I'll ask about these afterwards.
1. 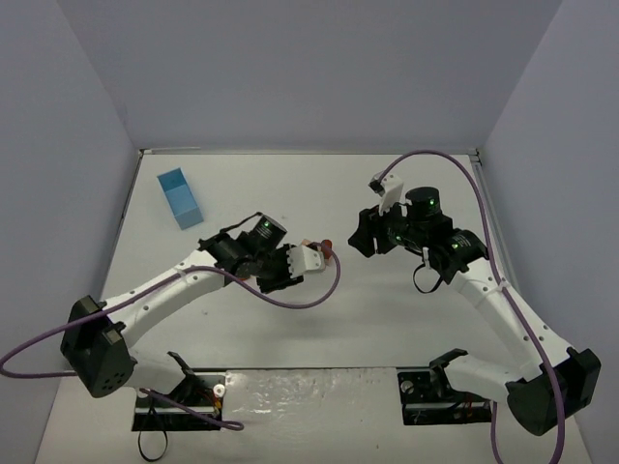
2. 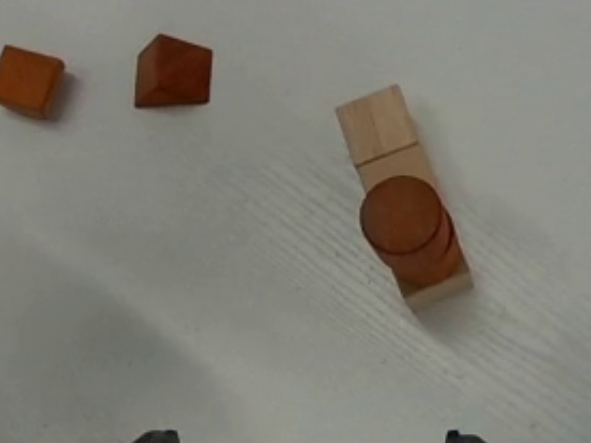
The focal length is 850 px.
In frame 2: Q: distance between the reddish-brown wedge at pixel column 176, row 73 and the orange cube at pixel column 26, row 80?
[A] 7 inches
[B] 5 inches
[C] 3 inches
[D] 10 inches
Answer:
C
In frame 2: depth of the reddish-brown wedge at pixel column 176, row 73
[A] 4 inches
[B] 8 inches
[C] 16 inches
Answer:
C
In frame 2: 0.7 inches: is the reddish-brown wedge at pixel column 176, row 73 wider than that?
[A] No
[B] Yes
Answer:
B
